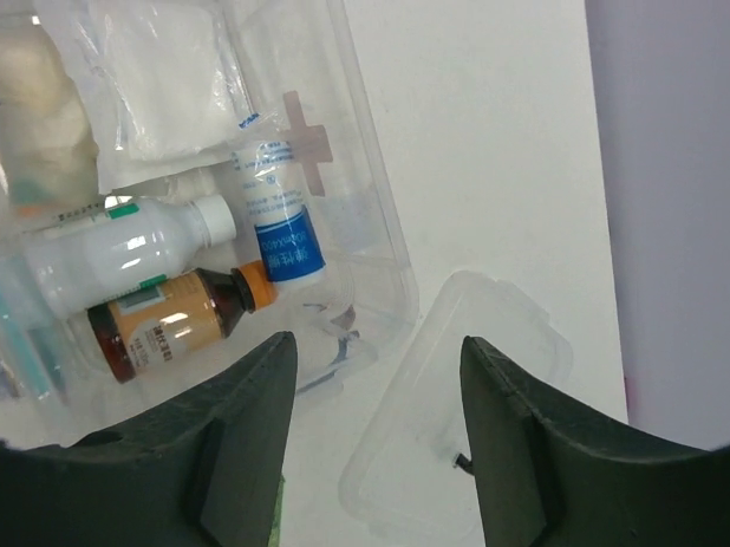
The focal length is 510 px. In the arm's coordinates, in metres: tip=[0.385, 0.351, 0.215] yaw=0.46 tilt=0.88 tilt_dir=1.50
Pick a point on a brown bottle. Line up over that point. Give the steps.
Brown bottle: pixel (173, 318)
Going straight down, the gripper lands at: (220, 276)
Gap right in the image: about -0.029 m
Gap up in the image: about -0.018 m
Image right, in the arm's axes = (cos(yaw), sin(yaw)) = (cos(0.46), sin(0.46)) = (0.896, 0.444)
Image up, in the arm's axes = (-sin(yaw), cos(yaw)) = (-0.444, 0.896)
Move = gap right * image right + gap up * image up = -0.029 * (0.896, 0.444) + (-0.018) * (-0.444, 0.896) = (-0.018, -0.029) m
Goal = tip + move = (0.385, 0.351) + (-0.018, -0.029) = (0.367, 0.322) m
Distance to move = sqrt((-0.018)^2 + (-0.029)^2) = 0.034 m
Lined up already (within 0.02 m)? 0.034 >= 0.02, so no
